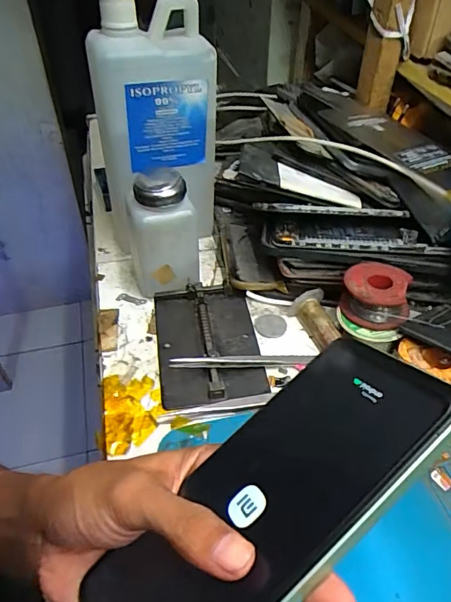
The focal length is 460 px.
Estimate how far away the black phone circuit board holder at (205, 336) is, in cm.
36.7
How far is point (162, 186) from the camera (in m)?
0.358
